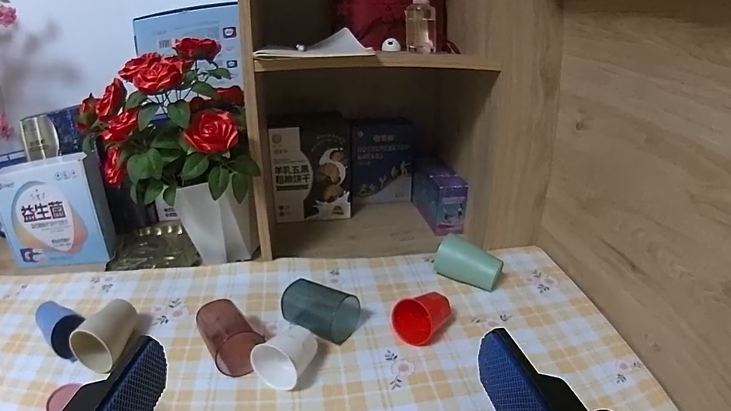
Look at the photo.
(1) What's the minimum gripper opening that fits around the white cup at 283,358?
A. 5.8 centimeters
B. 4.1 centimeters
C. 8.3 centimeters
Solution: A
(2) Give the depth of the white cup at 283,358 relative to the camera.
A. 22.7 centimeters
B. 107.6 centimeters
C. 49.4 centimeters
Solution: C
